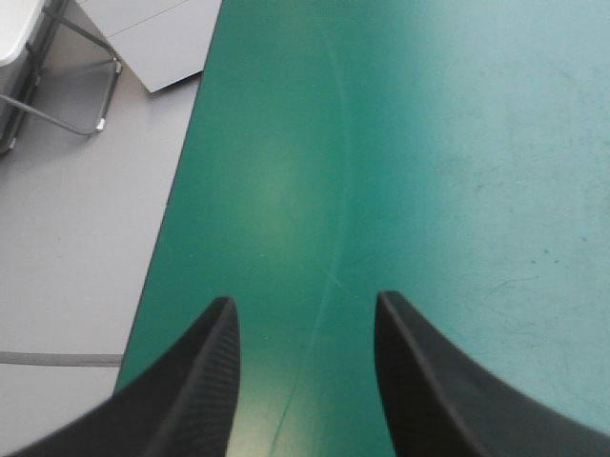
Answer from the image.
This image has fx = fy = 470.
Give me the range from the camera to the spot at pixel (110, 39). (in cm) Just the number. 164
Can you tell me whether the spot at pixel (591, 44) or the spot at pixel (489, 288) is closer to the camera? spot at pixel (489, 288)
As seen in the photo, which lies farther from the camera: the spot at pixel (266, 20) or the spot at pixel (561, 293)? spot at pixel (266, 20)
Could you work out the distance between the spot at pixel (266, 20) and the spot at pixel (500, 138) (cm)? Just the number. 34
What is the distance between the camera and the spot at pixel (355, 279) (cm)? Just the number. 41
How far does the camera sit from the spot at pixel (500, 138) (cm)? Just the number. 44
